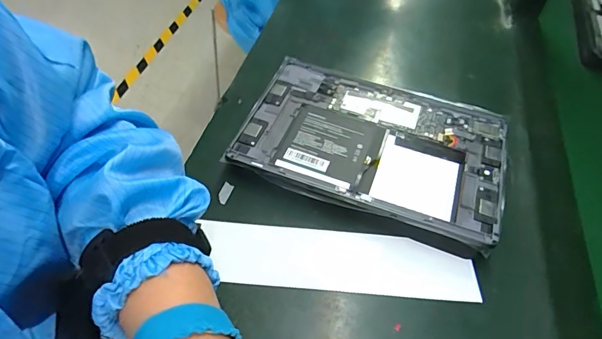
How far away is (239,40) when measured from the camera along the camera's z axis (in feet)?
3.581

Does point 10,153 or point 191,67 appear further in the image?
point 191,67

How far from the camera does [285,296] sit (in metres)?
0.331

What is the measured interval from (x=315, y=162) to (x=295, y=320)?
0.478 feet

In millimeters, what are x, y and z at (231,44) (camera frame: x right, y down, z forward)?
(-259, -469, 1522)

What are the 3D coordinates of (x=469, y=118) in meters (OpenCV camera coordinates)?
(0.183, -0.056, 0.442)

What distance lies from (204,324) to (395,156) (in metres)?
0.274

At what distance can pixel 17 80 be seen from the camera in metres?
0.244

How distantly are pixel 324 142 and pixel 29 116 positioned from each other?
0.248 meters

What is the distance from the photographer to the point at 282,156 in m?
0.395

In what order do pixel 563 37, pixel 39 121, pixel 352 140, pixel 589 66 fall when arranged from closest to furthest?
pixel 39 121, pixel 352 140, pixel 589 66, pixel 563 37

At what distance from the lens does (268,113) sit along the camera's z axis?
432mm

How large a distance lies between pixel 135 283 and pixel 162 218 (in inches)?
1.94

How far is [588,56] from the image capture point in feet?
1.840

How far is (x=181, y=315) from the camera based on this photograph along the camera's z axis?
205 mm

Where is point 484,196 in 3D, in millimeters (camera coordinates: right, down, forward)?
(170, 25, 376)

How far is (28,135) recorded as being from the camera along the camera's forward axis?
10.11 inches

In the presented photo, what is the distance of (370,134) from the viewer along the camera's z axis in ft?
1.371

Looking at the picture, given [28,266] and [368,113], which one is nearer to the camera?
[28,266]

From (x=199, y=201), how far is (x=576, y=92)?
0.574 meters

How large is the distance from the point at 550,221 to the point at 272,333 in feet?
0.972

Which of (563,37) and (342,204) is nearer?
(342,204)

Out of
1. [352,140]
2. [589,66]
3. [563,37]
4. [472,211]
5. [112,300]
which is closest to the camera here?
[112,300]
